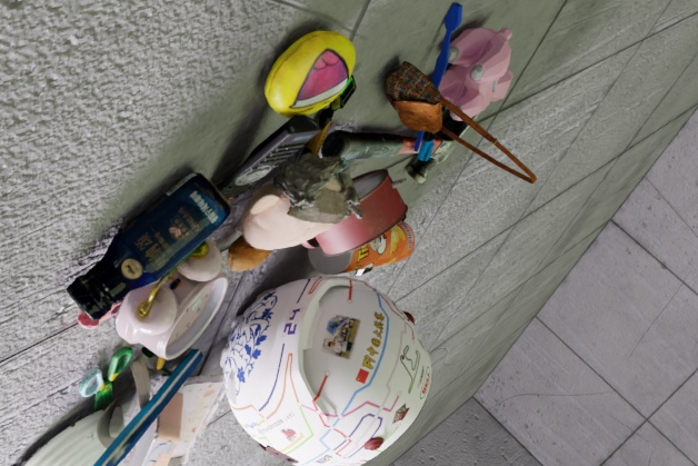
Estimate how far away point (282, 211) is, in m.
1.023
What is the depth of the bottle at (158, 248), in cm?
91.6
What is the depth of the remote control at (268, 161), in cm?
96.6
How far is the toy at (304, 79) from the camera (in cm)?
92.5
